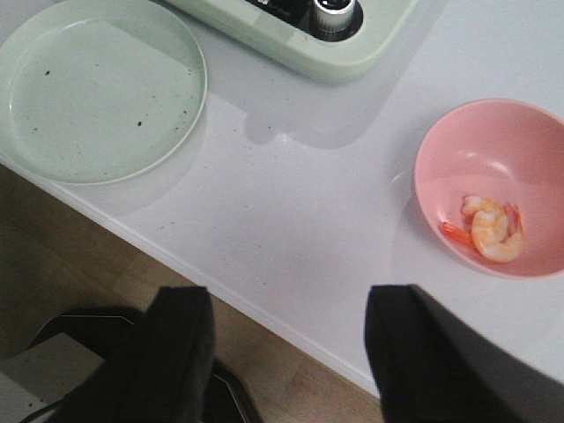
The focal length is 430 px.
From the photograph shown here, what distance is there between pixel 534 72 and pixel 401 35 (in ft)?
0.41

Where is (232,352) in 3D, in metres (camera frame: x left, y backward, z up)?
(0.115, -1.069, -0.370)

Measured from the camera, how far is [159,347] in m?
0.09

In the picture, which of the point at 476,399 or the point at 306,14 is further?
the point at 306,14

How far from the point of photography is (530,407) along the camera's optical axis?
0.06 m

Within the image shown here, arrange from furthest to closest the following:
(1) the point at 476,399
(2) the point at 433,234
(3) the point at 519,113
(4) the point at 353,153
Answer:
1. (4) the point at 353,153
2. (3) the point at 519,113
3. (2) the point at 433,234
4. (1) the point at 476,399

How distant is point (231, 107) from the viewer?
38.5 cm

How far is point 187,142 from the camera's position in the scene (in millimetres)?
374

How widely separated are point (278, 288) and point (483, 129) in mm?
201

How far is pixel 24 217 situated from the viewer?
1.16 meters

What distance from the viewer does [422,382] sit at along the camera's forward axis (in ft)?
0.26

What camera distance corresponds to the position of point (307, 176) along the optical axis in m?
0.37

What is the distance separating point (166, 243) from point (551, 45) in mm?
398

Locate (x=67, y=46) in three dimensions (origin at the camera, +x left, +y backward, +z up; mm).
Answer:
(193, -398, 141)

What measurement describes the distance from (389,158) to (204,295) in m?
0.30

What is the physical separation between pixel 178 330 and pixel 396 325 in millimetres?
47

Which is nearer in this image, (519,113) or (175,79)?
(519,113)

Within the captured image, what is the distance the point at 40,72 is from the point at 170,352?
0.39m

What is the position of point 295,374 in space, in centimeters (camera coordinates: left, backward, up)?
(-4.0, -105.4, -42.0)

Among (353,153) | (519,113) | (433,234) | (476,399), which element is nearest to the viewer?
(476,399)

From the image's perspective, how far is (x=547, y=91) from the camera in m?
0.40

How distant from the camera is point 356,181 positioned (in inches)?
14.47

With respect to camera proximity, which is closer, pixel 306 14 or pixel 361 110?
pixel 306 14
